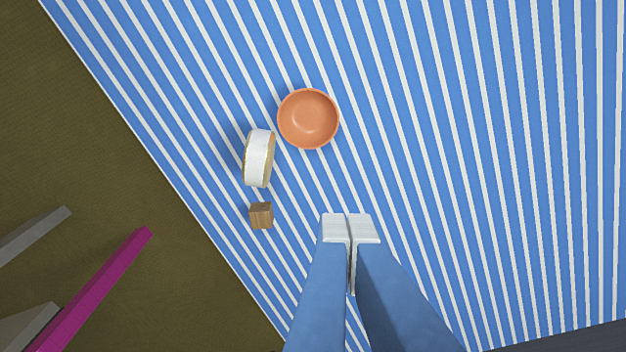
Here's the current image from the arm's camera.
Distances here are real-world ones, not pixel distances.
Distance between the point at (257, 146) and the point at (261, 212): 5.4 inches
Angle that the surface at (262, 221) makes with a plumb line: 90 deg
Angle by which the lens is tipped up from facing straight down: 26 deg
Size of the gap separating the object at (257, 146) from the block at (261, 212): 2.2 inches
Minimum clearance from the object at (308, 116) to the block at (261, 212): 4.8 inches
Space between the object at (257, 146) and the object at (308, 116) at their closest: 0.3 inches
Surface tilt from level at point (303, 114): 0 deg
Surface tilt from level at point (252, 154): 28 deg
